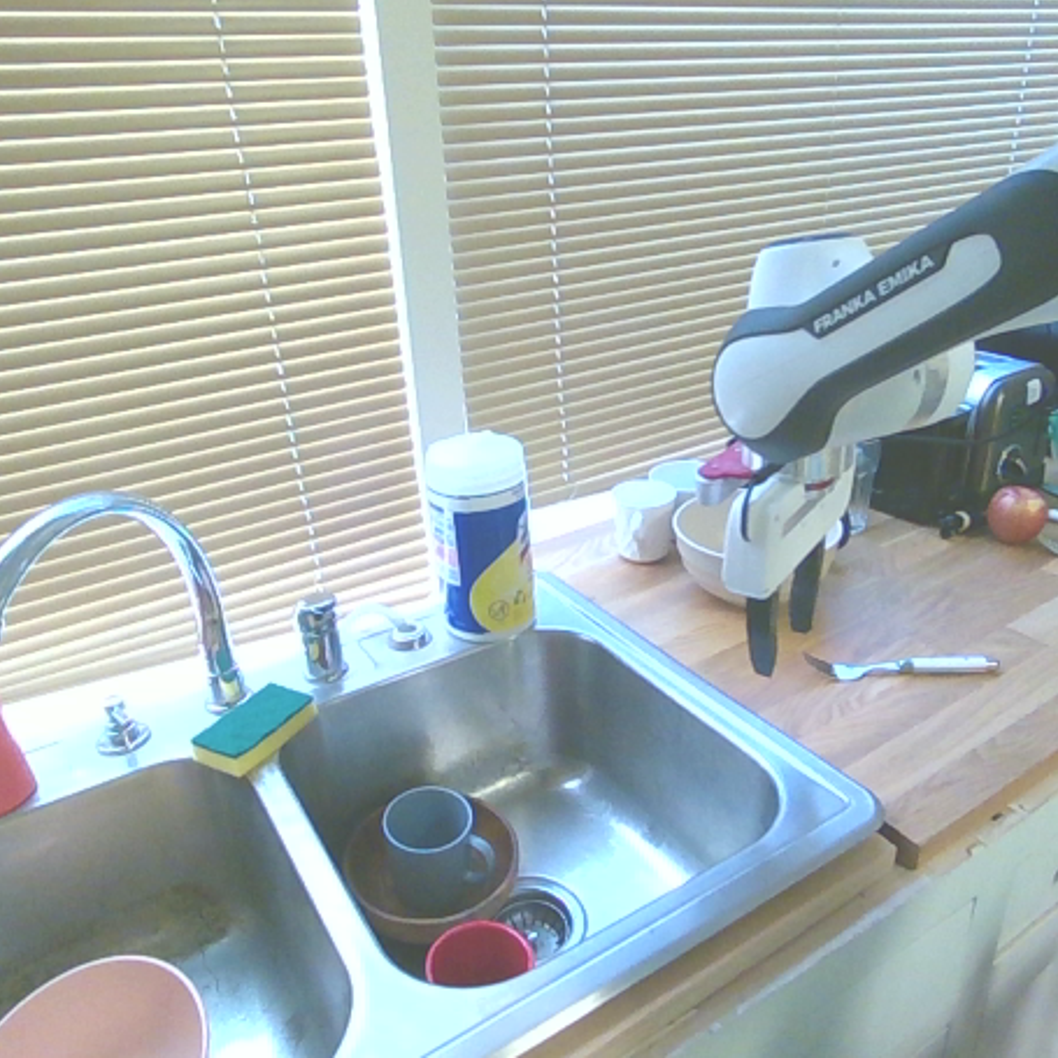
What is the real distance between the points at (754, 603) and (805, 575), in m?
0.101
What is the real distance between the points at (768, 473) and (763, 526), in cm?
4.4
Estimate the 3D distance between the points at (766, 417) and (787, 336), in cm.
5.1
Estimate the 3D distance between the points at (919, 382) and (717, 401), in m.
0.126
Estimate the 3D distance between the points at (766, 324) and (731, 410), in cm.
5.8
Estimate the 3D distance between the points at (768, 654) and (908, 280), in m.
0.372
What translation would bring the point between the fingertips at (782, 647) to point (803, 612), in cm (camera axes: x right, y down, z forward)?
2.5, -2.8, 2.2
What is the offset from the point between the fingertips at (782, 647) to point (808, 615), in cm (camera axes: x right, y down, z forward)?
2.9, -2.6, 2.0
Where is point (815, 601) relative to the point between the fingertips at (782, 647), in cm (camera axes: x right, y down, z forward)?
3.3, -3.9, 1.5
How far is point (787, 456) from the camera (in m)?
0.578
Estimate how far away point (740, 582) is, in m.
0.689
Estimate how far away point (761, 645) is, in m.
0.755
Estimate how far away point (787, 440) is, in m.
0.565
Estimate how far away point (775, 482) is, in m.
0.704
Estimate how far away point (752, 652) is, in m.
0.765
